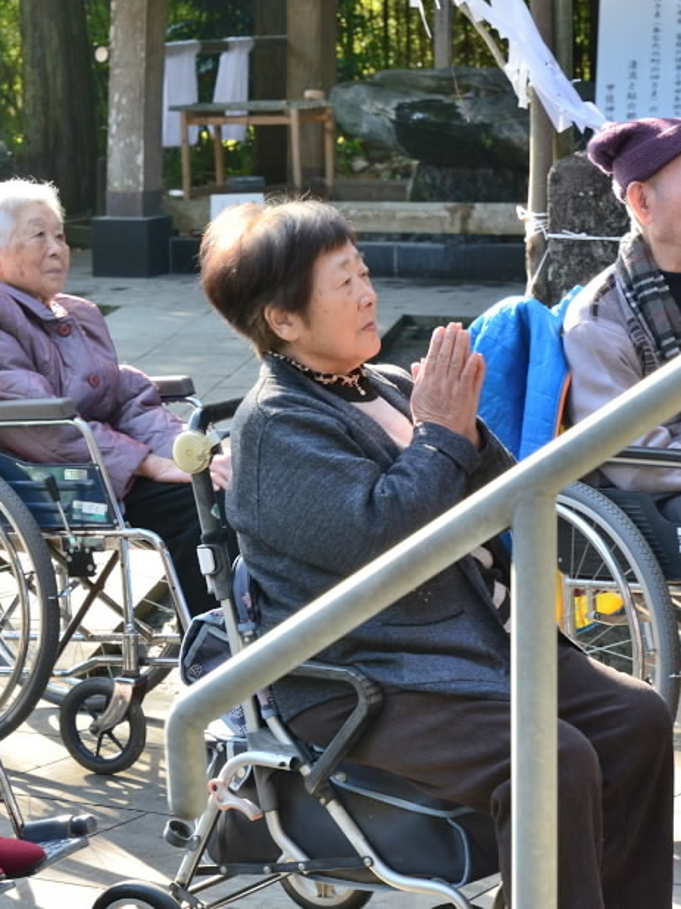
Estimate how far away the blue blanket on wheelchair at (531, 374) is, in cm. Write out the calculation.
Edge pixels: (534, 298), (513, 457)
Physical span: about 32.3 cm
Apparent span = sqrt((534 - 513)^2 + (457 - 298)^2) = 160 px
Focal length: about 3940 px
Distance from the camera = focal length * physical span / apparent span = 3940 * 32.3 / 160 = 795.4 cm
